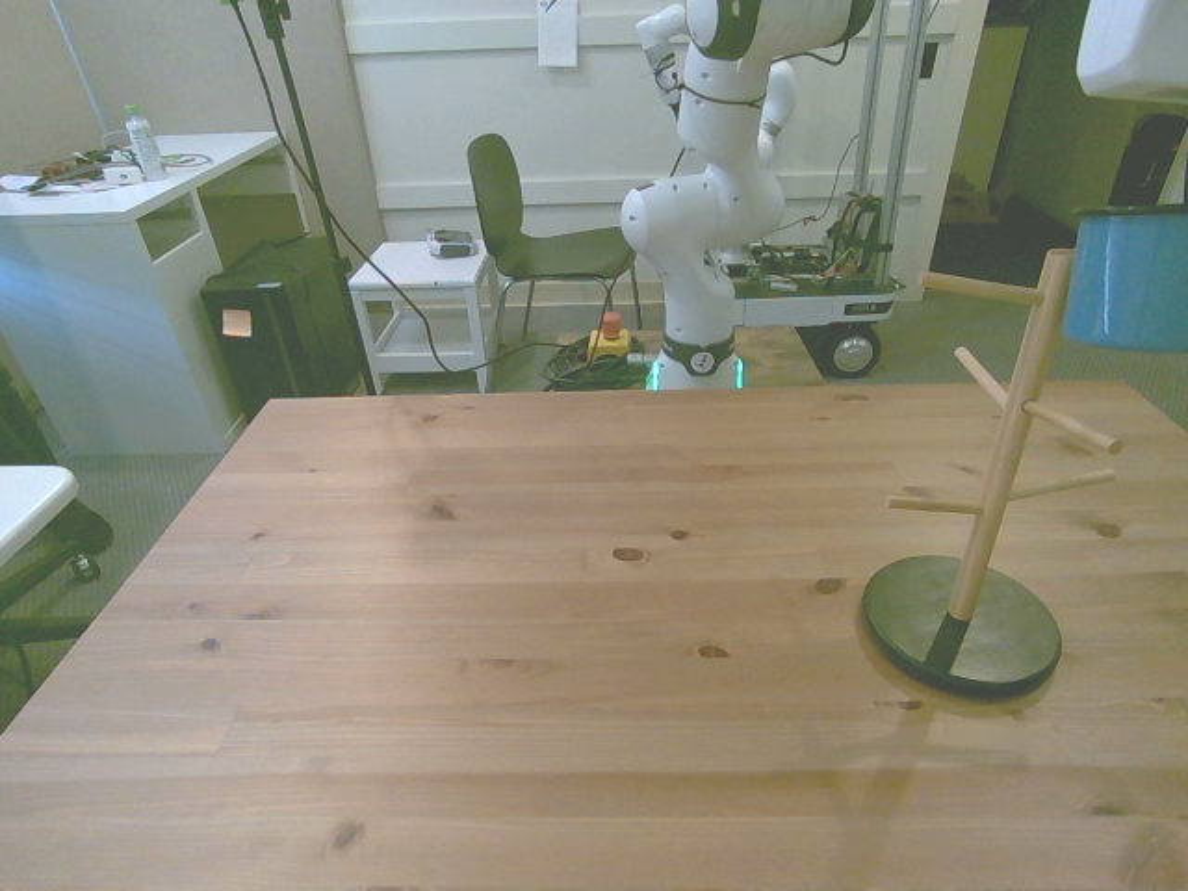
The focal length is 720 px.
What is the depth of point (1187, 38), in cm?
37.2
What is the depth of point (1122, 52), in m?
0.373
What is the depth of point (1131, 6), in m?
0.370
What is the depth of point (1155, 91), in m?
0.406
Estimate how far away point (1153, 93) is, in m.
0.406
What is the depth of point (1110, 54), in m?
0.380
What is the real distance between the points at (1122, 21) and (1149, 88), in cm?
4.1
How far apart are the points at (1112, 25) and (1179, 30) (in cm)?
3.0
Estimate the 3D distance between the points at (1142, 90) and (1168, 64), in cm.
2.1
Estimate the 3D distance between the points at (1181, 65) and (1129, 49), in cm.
3.2
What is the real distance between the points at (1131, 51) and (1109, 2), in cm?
3.7
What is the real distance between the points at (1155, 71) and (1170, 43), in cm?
1.4
